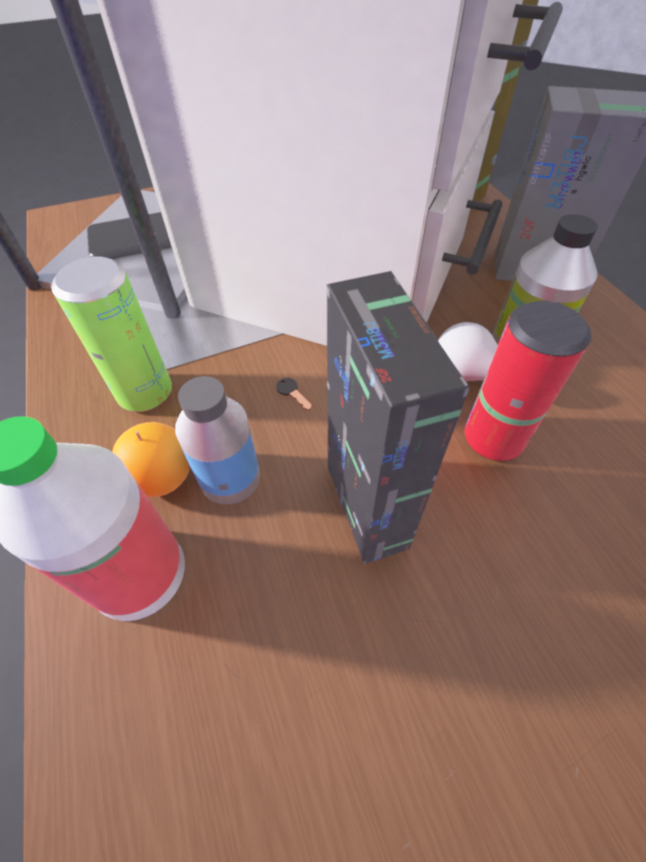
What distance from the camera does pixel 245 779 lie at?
0.27m

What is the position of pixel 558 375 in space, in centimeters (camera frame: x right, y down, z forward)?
(15.9, -3.7, 30.9)

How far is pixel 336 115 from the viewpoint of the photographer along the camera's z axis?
310 mm

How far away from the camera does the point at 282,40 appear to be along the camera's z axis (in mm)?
289

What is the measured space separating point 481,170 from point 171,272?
16.71 inches

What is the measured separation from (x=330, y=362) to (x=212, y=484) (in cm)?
14.1

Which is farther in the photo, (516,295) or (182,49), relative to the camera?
(516,295)

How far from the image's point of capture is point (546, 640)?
0.31m

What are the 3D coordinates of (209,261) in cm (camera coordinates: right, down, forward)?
(-11.4, -16.9, 45.8)

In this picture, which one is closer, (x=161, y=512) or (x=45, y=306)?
(x=161, y=512)

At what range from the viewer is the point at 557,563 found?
1.133 ft

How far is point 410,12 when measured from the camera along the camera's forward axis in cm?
25.4

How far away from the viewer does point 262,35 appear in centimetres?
29.1

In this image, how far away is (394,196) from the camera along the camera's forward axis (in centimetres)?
33.6

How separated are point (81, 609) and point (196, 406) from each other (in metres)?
0.17

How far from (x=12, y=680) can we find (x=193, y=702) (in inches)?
31.18

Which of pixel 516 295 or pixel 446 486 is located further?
pixel 516 295
